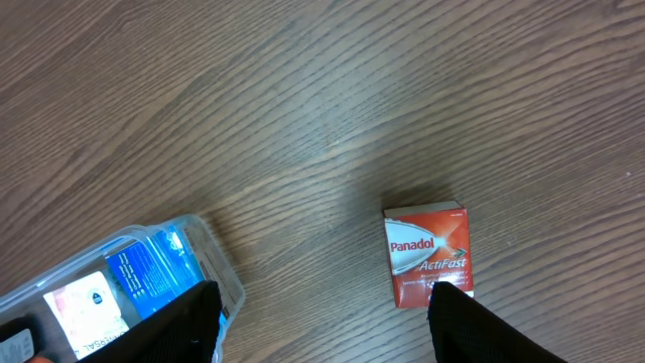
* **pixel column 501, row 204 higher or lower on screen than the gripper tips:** Higher
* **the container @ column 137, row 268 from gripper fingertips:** 28.9 centimeters
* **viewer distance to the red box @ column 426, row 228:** 28.6 centimeters
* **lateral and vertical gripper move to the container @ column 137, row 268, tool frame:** Left: 17.9 centimeters, then down: 13.9 centimeters
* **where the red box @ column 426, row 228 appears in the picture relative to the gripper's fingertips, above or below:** Above
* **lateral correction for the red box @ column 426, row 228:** Right
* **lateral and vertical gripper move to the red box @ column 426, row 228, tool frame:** Right: 9.3 centimeters, then down: 8.6 centimeters
